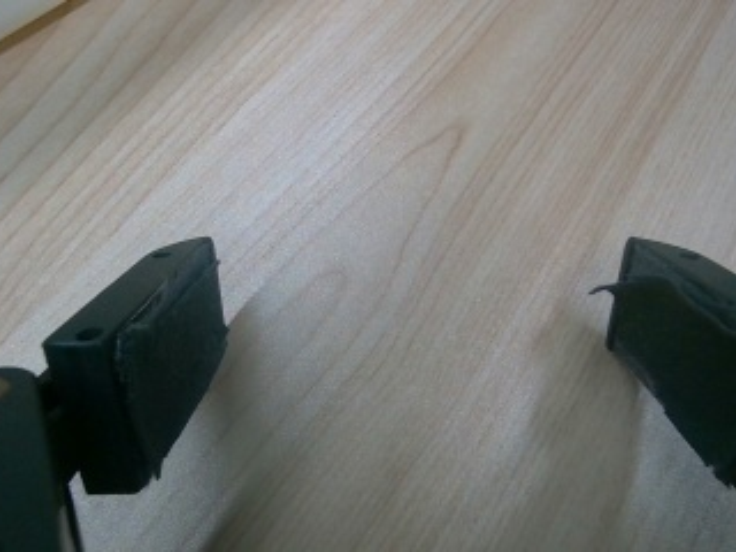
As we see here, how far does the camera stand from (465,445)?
0.09 meters

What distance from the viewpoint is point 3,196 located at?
0.384ft

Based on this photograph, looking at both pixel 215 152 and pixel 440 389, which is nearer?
pixel 440 389

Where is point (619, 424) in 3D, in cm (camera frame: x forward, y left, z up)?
(9.3, -4.8, -2.8)

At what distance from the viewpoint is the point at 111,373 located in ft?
0.20

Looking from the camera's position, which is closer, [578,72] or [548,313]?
[548,313]

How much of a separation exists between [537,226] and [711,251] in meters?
0.04

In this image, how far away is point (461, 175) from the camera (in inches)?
4.62

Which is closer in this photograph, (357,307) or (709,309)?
(709,309)

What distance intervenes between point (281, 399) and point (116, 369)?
0.130 ft

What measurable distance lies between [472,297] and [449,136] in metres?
0.04

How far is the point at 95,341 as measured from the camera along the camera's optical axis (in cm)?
6.0

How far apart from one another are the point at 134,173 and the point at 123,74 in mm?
34

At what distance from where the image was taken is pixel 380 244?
0.11 m

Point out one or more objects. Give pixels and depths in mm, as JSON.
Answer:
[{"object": "bare desk", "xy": [410, 148], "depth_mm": 121}]

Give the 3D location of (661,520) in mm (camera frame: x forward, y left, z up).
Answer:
(86, -52, -43)

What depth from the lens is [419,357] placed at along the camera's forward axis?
0.325 feet

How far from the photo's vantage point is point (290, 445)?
0.09 metres
